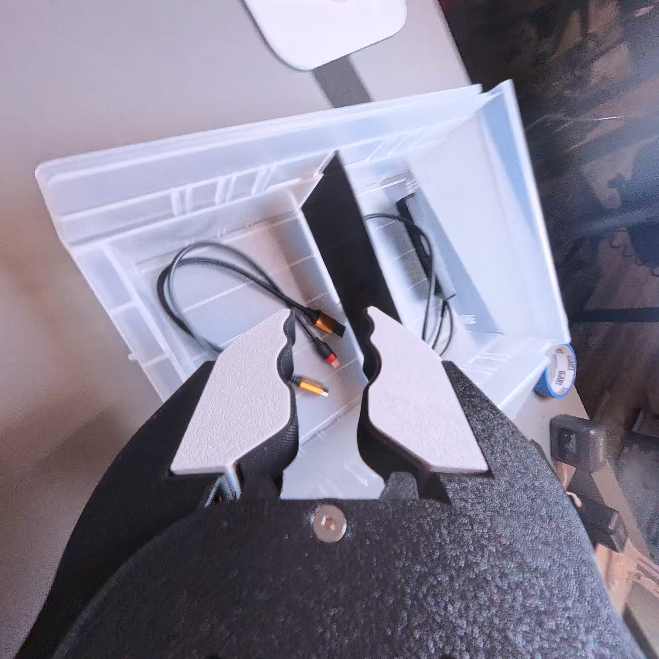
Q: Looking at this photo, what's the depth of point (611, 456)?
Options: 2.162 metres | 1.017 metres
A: 2.162 metres
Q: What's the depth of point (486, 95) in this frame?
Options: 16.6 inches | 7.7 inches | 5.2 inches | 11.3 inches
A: 7.7 inches
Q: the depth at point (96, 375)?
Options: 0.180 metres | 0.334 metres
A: 0.180 metres
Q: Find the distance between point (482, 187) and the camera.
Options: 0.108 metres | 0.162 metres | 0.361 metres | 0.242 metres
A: 0.242 metres
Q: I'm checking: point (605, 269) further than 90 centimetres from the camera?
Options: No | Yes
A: Yes
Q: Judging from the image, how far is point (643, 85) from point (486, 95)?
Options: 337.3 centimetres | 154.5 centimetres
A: 154.5 centimetres
